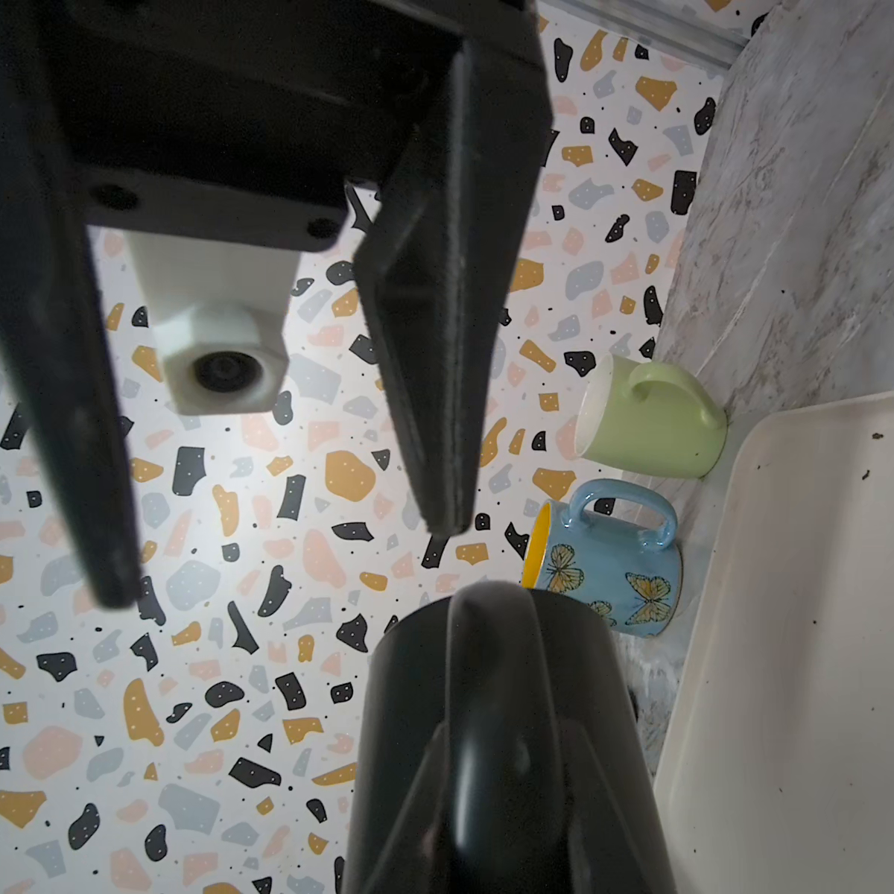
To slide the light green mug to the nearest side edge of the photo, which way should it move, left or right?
right
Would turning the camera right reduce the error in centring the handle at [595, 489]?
yes
